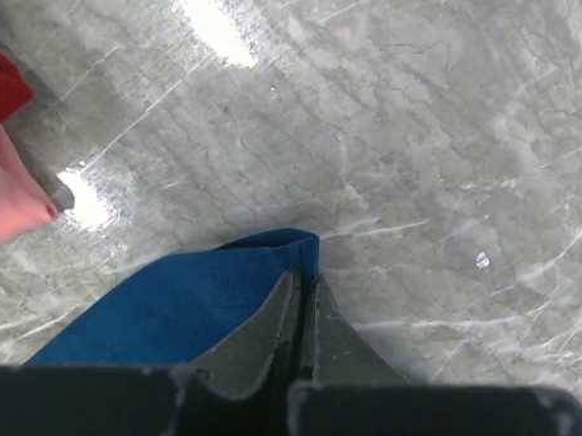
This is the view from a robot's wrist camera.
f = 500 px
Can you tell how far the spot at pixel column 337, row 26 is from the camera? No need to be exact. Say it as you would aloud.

seven inches

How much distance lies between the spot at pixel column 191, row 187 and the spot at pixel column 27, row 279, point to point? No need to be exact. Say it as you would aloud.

three inches

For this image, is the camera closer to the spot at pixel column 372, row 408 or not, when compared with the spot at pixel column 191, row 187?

yes

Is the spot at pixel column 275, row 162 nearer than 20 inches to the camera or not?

yes

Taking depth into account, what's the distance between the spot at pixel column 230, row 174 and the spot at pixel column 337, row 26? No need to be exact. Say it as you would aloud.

three inches

